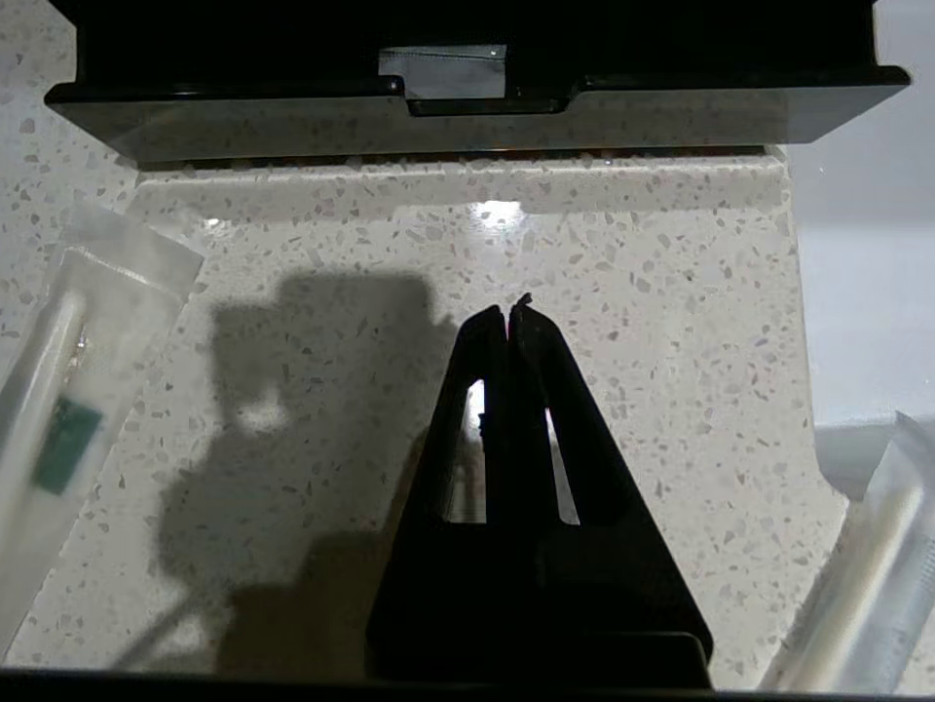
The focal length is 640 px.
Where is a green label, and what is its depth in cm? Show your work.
Pixel: (67, 448)
Edge pixels: (45, 490), (81, 404)
Size in the image = sqrt((81 - 45)**2 + (490 - 404)**2) = 93 px
True size ~ 3.0 cm
Depth = focal length * true size / size in the image = 640 * 3.0 / 93 = 20.6 cm
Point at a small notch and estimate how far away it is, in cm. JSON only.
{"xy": [443, 72], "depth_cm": 19.3}
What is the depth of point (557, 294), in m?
0.207
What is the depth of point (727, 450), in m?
0.207
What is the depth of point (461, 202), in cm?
20.8
